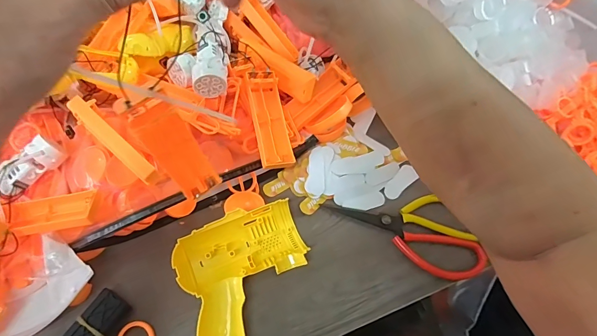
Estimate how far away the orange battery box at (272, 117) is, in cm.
37.7
